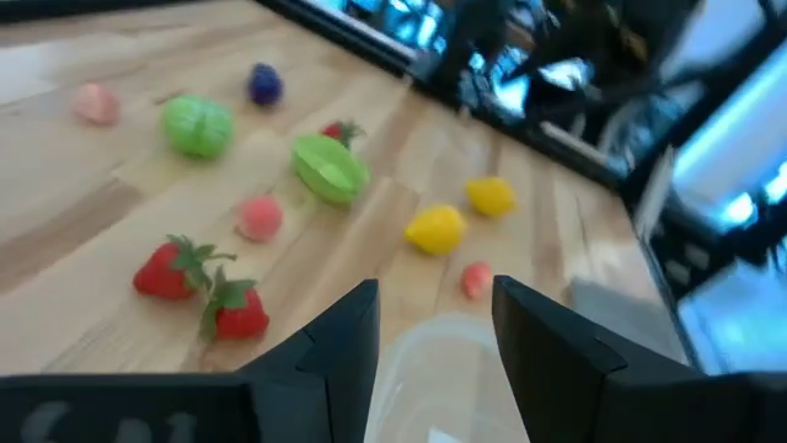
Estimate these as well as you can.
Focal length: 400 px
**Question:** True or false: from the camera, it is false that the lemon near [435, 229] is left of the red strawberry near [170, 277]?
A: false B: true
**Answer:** B

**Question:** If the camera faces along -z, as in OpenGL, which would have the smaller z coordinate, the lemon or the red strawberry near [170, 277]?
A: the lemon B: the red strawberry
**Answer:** A

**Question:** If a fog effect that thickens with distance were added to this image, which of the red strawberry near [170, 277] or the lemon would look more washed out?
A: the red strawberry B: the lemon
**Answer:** B

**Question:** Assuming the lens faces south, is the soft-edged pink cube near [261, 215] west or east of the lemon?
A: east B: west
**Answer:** A

